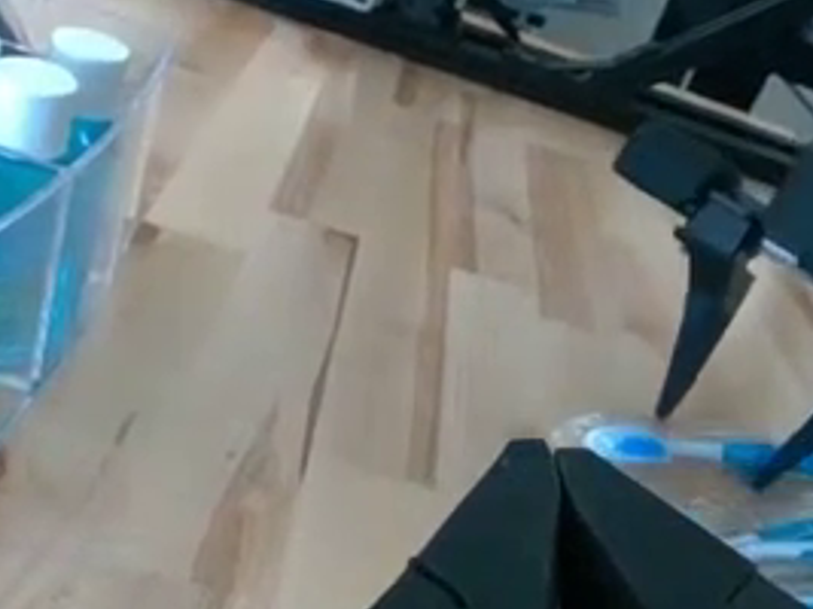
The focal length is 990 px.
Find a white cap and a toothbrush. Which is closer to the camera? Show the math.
White cap: at (31, 86), depth ≈ 25.6 cm
Toothbrush: at (640, 440), depth ≈ 38.2 cm
Comparison: 25.6 < 38.2
Closer to the camera: white cap
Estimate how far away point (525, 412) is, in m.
0.38
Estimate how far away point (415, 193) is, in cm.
51.3
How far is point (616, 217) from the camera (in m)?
0.58
